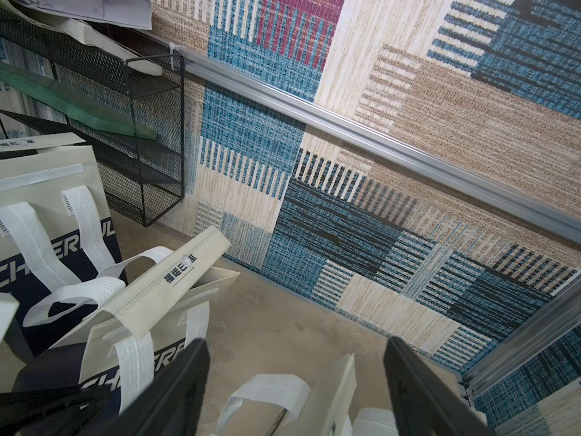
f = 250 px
- end effector tip to the white strap handle at (282, 389) distance: 141 mm
